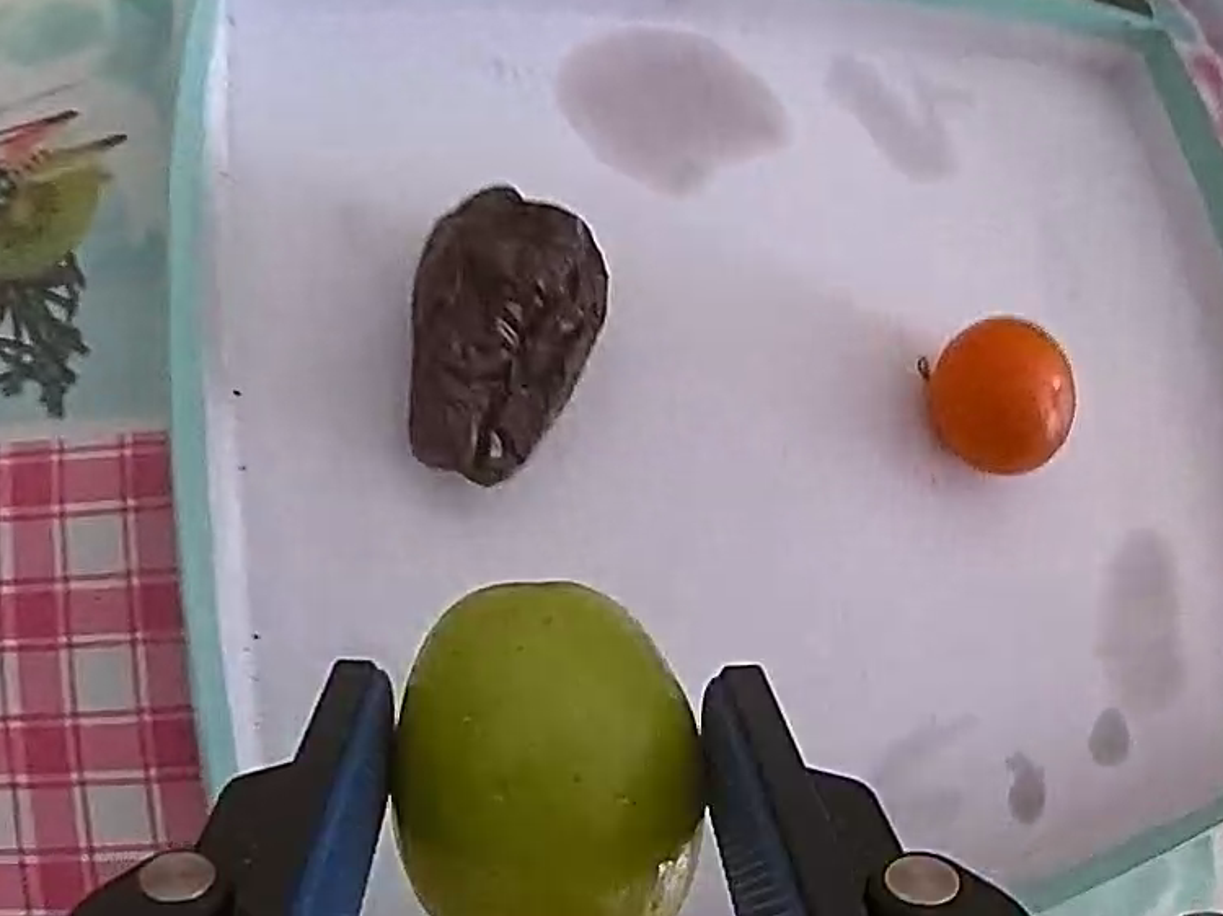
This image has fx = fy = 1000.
**Which is nearer the left edge of the frame, the date or the mandarin at (1002, 395)?**
the date

**Dragging both straight at the camera, does the apple reach it before the date?**
yes

**In a mirrored, selfie-style preview of this shot, which way from the mandarin at (1002, 395) is the date: left or right?**
right

**Compared with the apple, does the date need the focus ring turned more toward minimum focus?**
no

